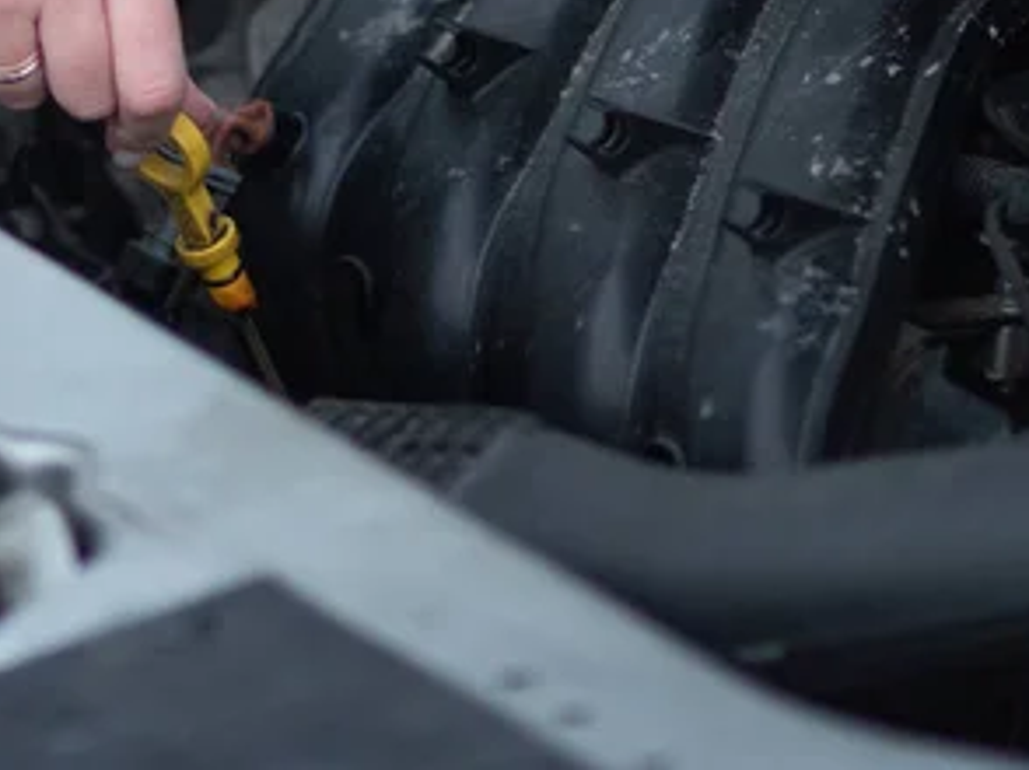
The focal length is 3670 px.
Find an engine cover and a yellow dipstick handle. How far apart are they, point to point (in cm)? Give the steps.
Engine cover: at (677, 78), depth ~ 125.7 cm
Yellow dipstick handle: at (197, 215), depth ~ 127.9 cm
Offset across the image ~ 17.1 cm
Depth offset = 127.9 - 125.7 = 2.2 cm
Total distance = sqrt(offset across the image**2 + depth offset**2) = sqrt(17.1**2 + 2.2**2) = 17.2 cm
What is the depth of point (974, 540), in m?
1.047
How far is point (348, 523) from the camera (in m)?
1.027
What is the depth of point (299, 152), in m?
1.339
